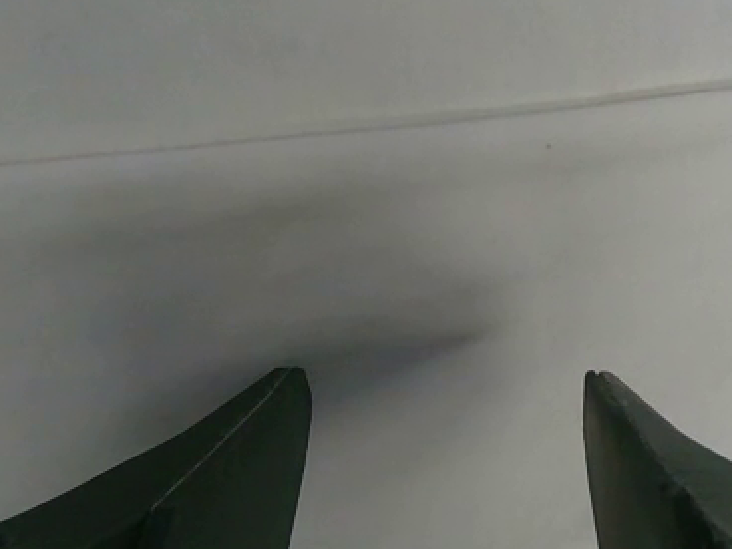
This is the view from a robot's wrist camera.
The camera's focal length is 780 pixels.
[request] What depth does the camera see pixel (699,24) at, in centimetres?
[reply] About 15.6 centimetres from the camera.
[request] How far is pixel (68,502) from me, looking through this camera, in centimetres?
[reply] Roughly 9.0 centimetres from the viewpoint.
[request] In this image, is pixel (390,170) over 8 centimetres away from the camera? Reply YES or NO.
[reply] YES
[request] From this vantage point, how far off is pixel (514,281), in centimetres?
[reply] Looks like 16.6 centimetres.
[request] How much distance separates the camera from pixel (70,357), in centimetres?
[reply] 14.4 centimetres from the camera.
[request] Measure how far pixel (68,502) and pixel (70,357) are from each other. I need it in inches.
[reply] Roughly 2.3 inches in a straight line.
